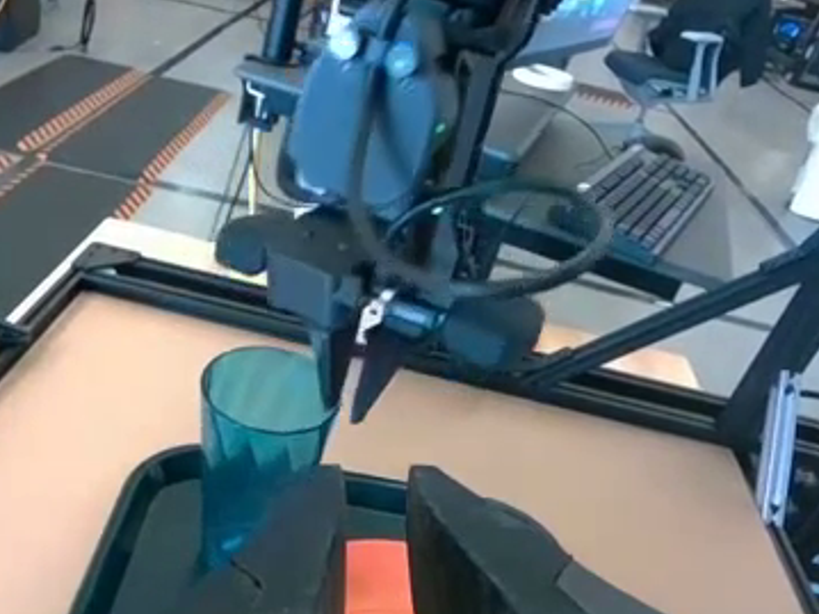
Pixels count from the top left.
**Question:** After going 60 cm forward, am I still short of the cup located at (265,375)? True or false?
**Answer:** false

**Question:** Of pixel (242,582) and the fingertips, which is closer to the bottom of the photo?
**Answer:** pixel (242,582)

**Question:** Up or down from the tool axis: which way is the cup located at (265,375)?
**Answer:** down

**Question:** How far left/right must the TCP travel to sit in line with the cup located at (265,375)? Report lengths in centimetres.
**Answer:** left 4.2 cm

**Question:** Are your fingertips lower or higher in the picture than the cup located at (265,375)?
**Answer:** lower

